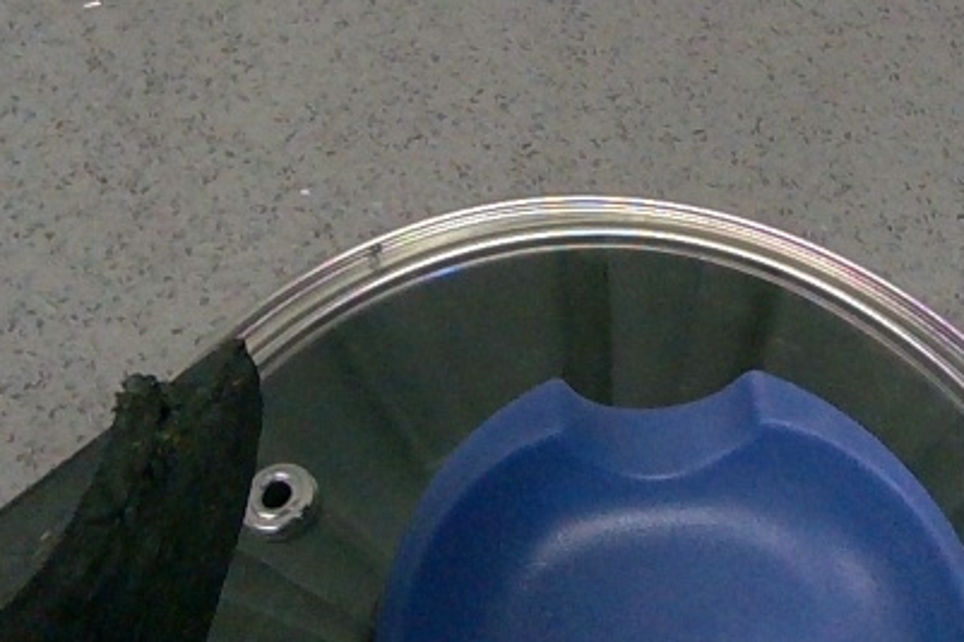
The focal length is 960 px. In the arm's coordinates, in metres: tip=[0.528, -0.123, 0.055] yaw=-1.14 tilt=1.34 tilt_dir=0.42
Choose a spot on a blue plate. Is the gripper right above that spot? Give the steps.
Blue plate: at (717, 580)
Where the gripper would land: (653, 412)
Error right in the picture ~ 0.005 m
Error up in the picture ~ -0.018 m
Picture right, in the arm's axes = (cos(yaw), sin(yaw)) = (cos(-1.14), sin(-1.14)) = (0.418, -0.909)
Picture up, in the arm's axes = (-sin(yaw), cos(yaw)) = (0.909, 0.418)
Move = error right * picture right + error up * picture up = 0.005 * (0.418, -0.909) + (-0.018) * (0.909, 0.418) = (-0.014, -0.012) m
Goal = tip + move = (0.528, -0.123) + (-0.014, -0.012) = (0.514, -0.135) m
Distance to move = sqrt((-0.014)**2 + (-0.012)**2) = 0.018 m
Lined up (within 0.02 m)? 0.018 < 0.02, so yes
